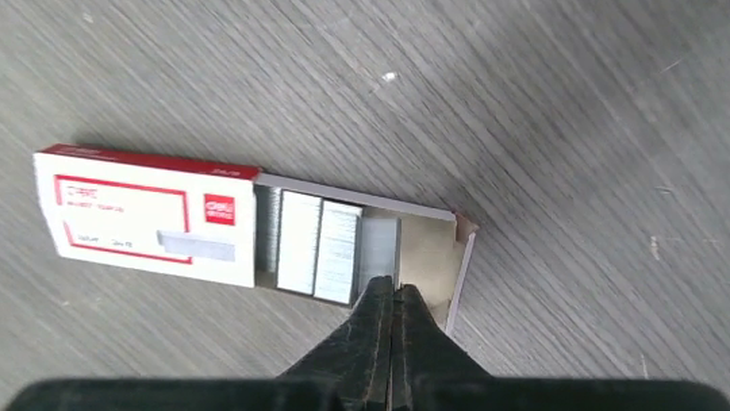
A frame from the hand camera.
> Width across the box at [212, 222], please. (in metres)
Approximately 0.040 metres.
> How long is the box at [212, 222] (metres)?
Approximately 0.138 metres.
